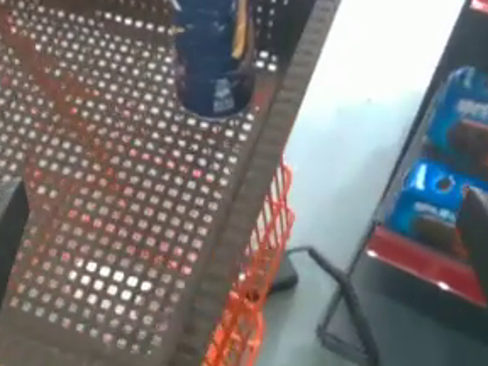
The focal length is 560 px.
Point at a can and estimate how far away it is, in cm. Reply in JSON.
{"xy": [212, 16], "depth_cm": 34.5}
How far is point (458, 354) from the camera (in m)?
0.989
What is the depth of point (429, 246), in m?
0.681
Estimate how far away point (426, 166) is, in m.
0.643
